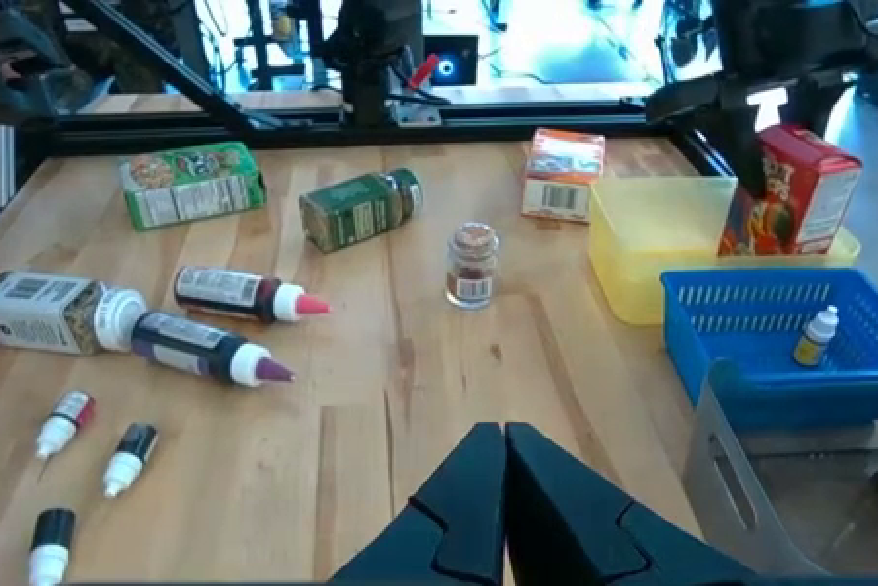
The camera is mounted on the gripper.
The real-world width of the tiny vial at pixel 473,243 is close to 3.9 cm.
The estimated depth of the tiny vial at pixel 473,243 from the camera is 48.3 cm.
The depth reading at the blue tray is 47.1 cm.
